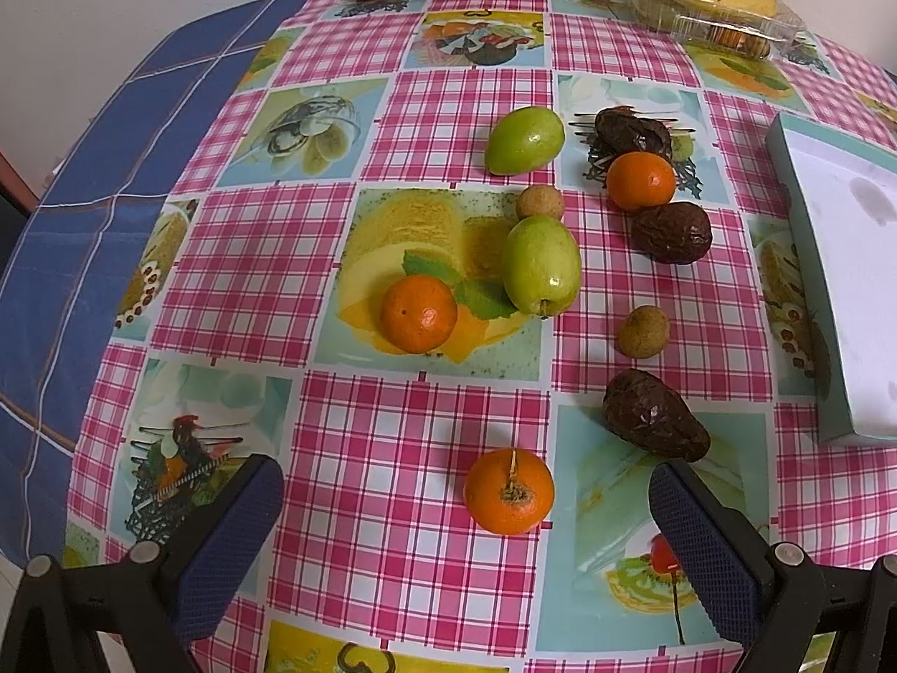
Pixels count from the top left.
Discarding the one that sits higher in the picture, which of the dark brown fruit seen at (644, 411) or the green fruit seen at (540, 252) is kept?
the dark brown fruit
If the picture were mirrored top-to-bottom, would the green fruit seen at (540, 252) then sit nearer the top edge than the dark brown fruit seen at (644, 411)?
no
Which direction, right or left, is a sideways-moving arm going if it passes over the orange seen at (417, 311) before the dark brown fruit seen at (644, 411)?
right
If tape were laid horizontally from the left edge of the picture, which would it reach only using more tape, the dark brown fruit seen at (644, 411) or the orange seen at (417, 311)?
the dark brown fruit
